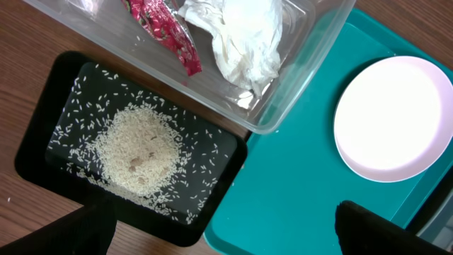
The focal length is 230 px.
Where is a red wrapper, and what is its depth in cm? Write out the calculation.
Pixel: (154, 13)
Endpoints: (156, 39), (180, 18)
Size in the image = sqrt((180 - 156)^2 + (39 - 18)^2) = 32 px
True size: about 4.0 cm
Depth = focal length * true size / size in the image = 230 * 4.0 / 32 = 28.8 cm
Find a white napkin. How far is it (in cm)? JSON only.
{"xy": [241, 22], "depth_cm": 28.0}
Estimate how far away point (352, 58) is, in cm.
33.5
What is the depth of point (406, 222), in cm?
38.0
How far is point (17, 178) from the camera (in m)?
0.35
